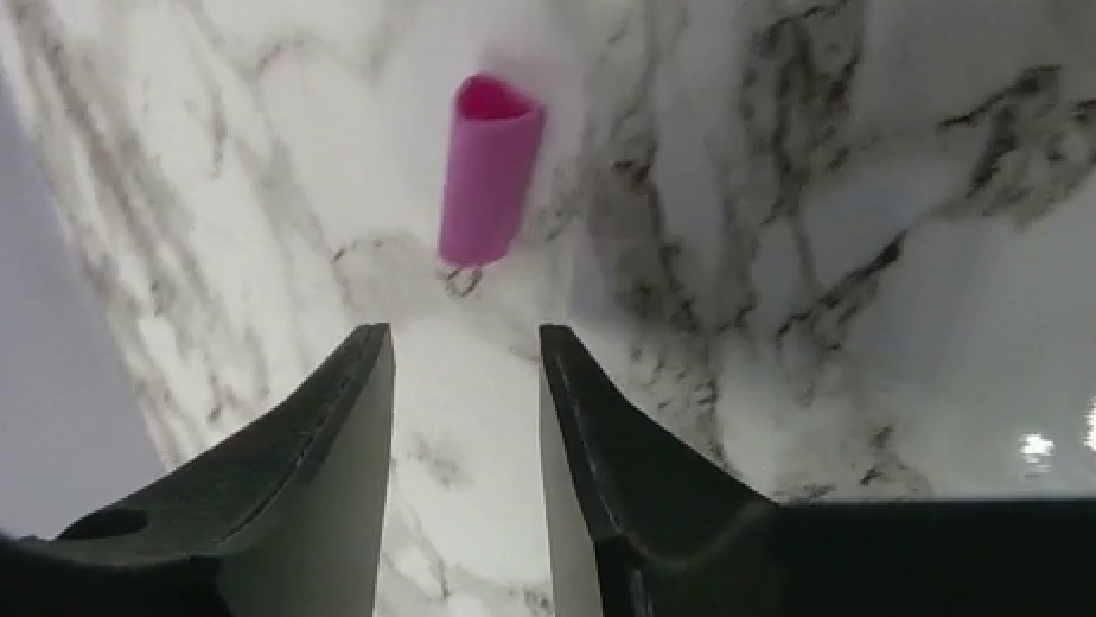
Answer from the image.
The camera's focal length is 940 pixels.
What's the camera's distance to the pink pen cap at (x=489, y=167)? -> approx. 14.1 centimeters
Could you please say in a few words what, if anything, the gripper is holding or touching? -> Nothing; its fingers are empty.
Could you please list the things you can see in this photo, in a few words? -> Pink hollow tube, marble-patterned surface, dark gripper fingers
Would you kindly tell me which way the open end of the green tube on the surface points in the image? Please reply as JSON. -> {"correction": "The tube is pink, not green.", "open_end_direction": "toward the top of the image"}
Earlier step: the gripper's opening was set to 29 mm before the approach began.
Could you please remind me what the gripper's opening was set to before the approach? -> The gripper's opening was set to 29 mm.
